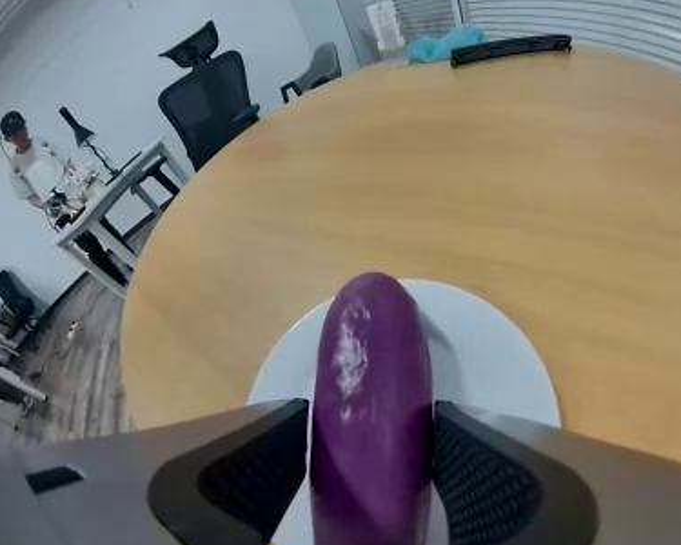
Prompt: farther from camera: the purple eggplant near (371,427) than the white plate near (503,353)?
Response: no

